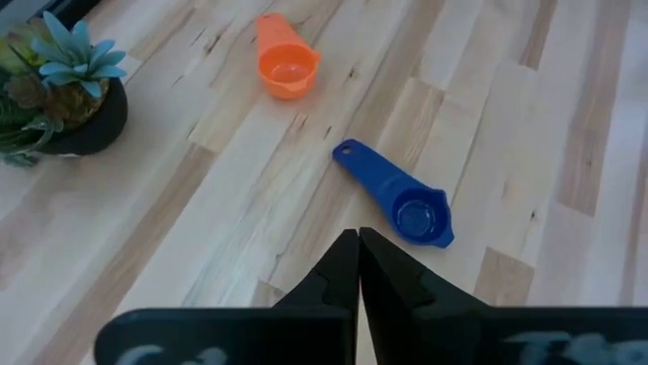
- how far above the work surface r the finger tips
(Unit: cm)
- 18.4 centimeters
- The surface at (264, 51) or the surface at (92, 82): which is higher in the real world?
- the surface at (92, 82)
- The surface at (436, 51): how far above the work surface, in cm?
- 0.0 centimeters
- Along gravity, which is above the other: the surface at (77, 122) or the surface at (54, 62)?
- the surface at (54, 62)
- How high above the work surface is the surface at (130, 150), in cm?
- 0.0 centimeters
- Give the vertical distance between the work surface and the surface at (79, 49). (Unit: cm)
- 9.3 centimeters
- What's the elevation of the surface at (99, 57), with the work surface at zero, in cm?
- 8.8 centimeters
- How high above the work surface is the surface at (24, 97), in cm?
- 10.2 centimeters
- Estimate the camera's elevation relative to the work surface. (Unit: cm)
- 29.2 centimeters
